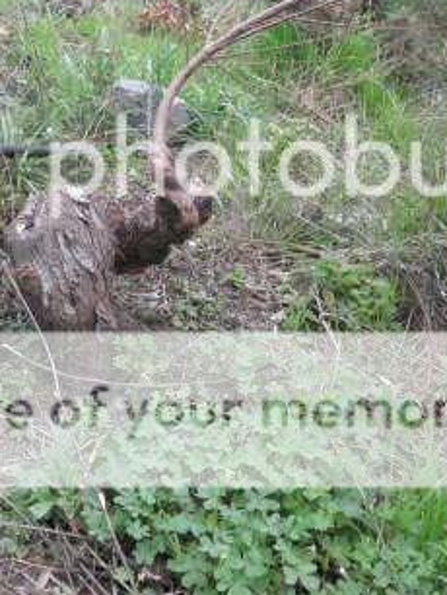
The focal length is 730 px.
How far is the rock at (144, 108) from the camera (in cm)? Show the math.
Endpoints: (109, 90), (187, 129)
Actual size ≈ 31.2 cm
Apparent size = sqrt((187 - 109)^2 + (129 - 90)^2) = 87 px
Distance from the camera = focal length * actual size / apparent size = 730 * 31.2 / 87 = 261.8 cm
